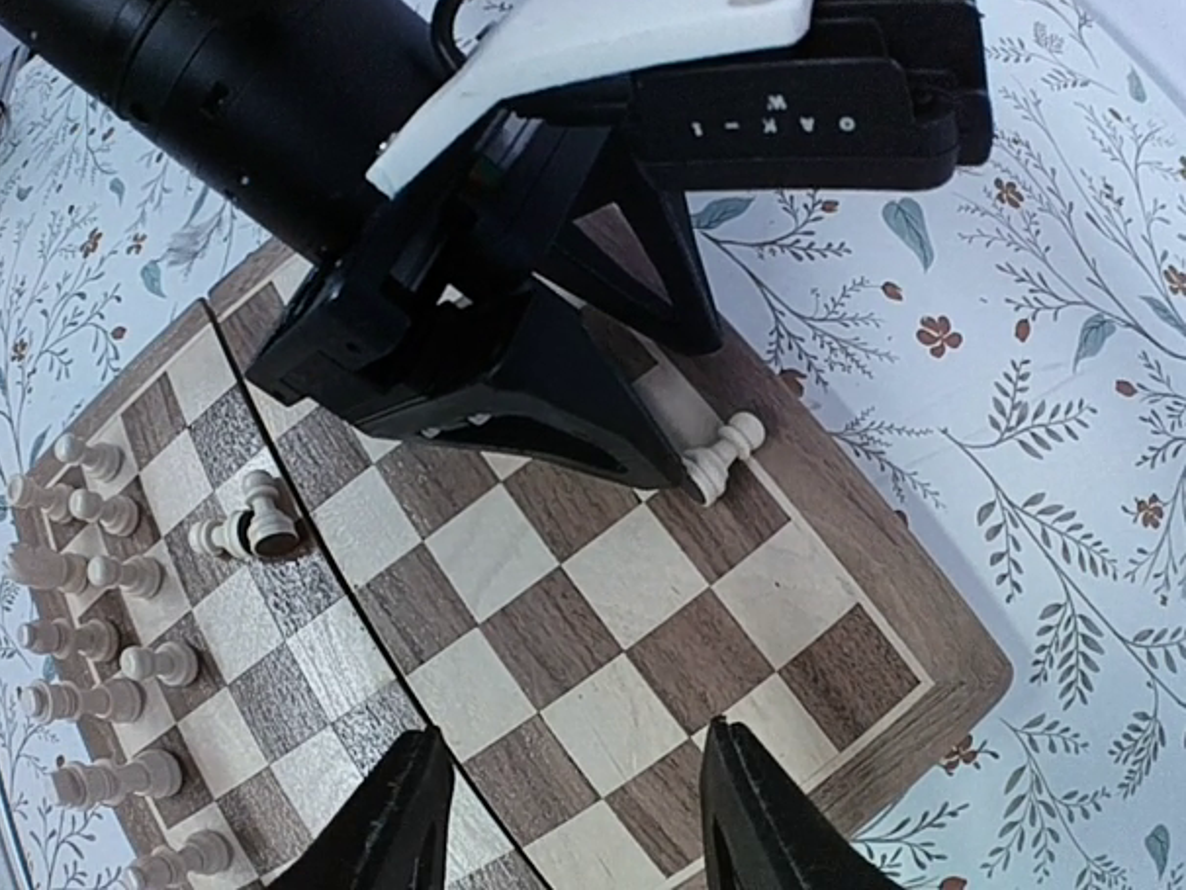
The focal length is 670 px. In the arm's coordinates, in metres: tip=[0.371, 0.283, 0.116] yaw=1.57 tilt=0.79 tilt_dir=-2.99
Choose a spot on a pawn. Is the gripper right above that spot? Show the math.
Pawn: at (100, 460)
Spot straight below the gripper: (619, 703)
Offset right in the image ≈ -0.197 m
Offset up in the image ≈ 0.078 m
Image right, in the arm's axes = (cos(yaw), sin(yaw)) = (cos(1.57), sin(1.57)) = (0.001, 1.000)
Image up, in the arm's axes = (-sin(yaw), cos(yaw)) = (-1.000, 0.001)
Move = offset right × image right + offset up × image up = -0.197 × (0.001, 1.000) + 0.078 × (-1.000, 0.001) = (-0.078, -0.197) m
Target = tip + move = (0.371, 0.283) + (-0.078, -0.197) = (0.293, 0.086) m
Length of the move = √((-0.078)² + (-0.197)²) = 0.212 m
Lined up (within 0.02 m)? 0.212 ≥ 0.02, so no
